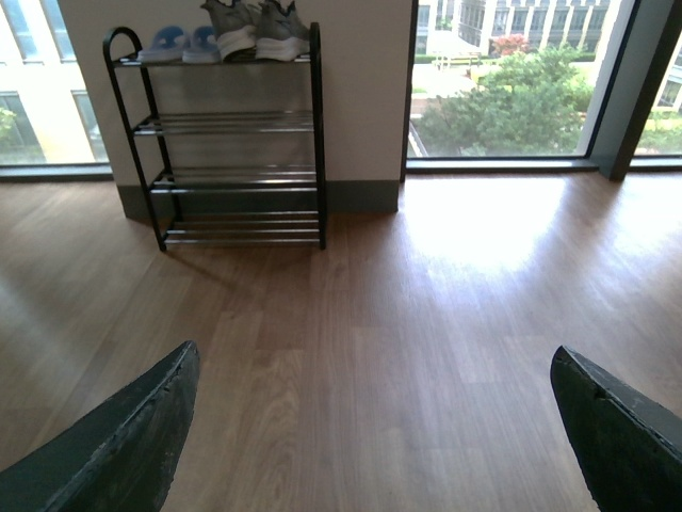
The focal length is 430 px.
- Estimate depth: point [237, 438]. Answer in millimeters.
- Roughly 704mm.
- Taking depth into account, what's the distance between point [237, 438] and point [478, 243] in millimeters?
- Roughly 842mm.
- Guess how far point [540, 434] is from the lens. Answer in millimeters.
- Roughly 698mm.
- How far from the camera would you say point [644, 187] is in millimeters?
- Roughly 1532mm.
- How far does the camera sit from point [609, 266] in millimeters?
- Roughly 1113mm.
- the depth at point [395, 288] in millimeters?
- Roughly 1048mm.
